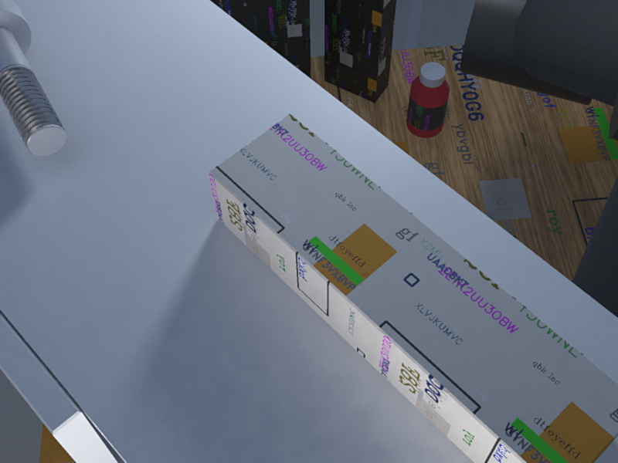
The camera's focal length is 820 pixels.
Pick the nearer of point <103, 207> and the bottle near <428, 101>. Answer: point <103, 207>
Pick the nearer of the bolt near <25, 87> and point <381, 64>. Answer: the bolt near <25, 87>
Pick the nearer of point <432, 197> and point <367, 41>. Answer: point <432, 197>
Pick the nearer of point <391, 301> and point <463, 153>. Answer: point <391, 301>
